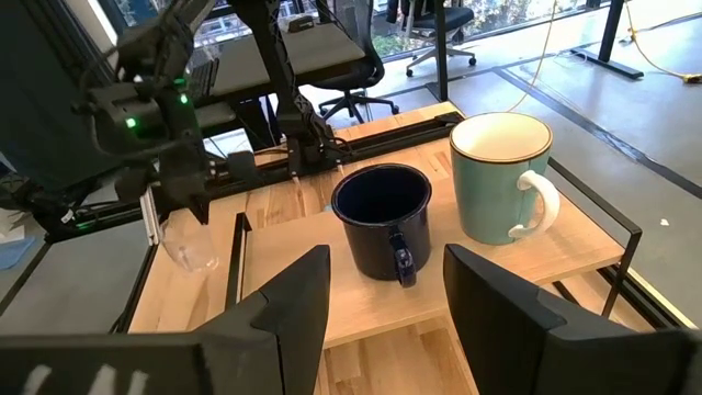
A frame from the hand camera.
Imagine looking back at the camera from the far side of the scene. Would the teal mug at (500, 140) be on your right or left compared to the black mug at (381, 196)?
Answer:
left
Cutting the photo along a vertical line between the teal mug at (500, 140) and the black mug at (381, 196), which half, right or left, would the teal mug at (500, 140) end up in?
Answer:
right
